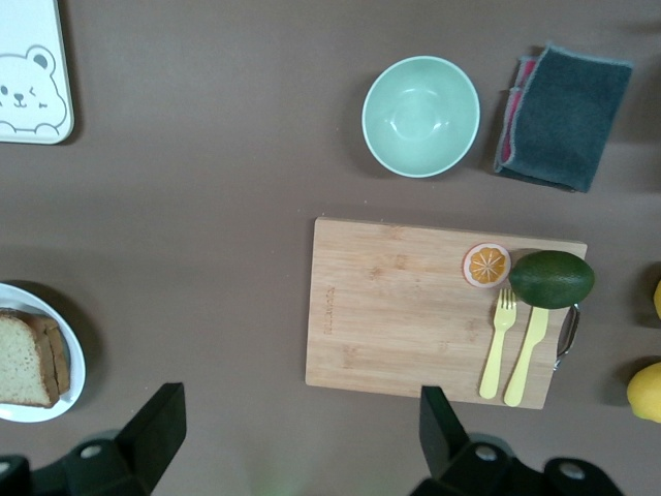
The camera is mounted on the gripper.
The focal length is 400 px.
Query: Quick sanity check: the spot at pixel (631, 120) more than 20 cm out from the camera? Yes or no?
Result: yes
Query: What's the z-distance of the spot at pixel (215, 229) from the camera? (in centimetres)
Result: 52.4 cm
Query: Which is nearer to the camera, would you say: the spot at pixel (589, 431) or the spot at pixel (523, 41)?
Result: the spot at pixel (523, 41)
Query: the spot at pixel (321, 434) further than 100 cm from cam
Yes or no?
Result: no
